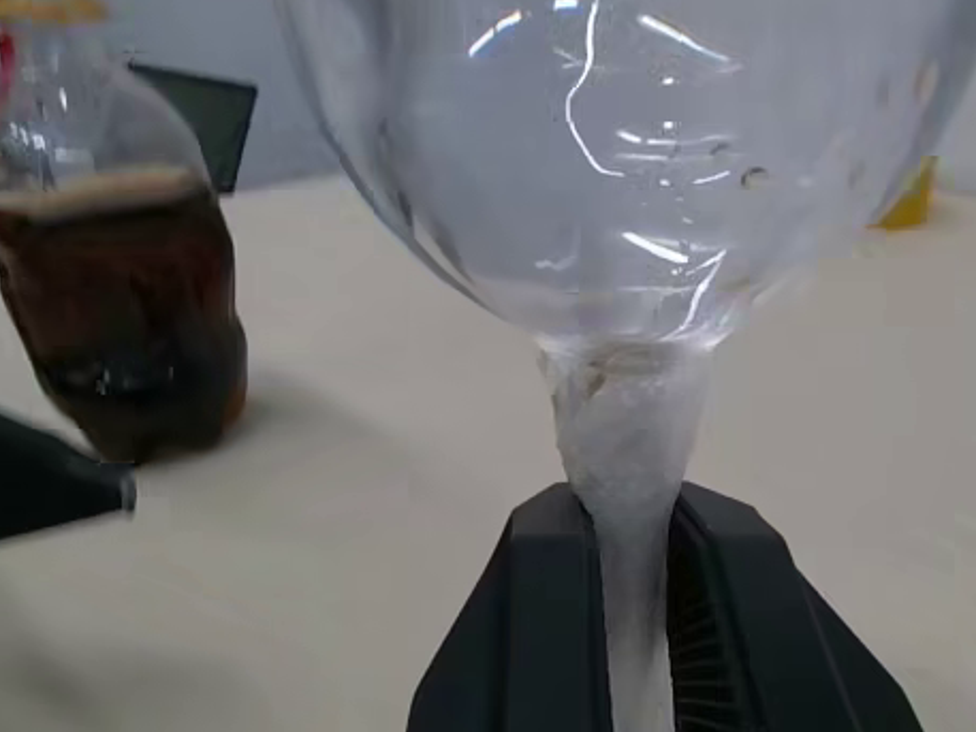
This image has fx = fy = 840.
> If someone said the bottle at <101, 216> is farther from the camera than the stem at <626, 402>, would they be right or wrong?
right
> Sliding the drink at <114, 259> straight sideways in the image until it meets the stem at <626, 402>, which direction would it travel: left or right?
right
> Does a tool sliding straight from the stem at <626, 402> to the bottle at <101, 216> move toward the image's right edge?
no
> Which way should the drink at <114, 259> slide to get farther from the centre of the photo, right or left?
left
